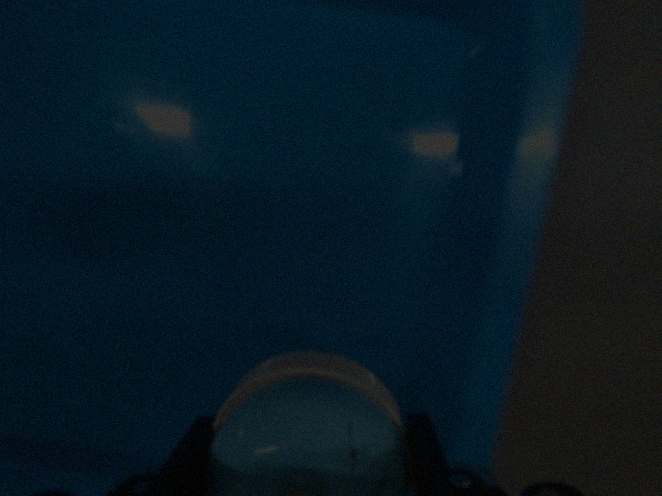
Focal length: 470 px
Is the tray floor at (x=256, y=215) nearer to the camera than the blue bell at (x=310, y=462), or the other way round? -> blue bell
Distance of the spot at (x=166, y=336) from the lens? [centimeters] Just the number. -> 19.2
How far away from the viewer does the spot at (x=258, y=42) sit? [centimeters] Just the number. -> 17.3
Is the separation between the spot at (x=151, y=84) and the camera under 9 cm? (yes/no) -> No
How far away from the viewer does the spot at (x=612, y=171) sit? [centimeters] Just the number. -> 17.1
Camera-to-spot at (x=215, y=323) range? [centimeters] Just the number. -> 19.0
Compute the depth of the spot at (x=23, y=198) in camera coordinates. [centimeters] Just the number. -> 19.0
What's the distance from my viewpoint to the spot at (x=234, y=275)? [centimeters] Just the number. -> 18.6
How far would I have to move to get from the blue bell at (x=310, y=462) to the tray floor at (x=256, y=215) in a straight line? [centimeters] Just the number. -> 9.6
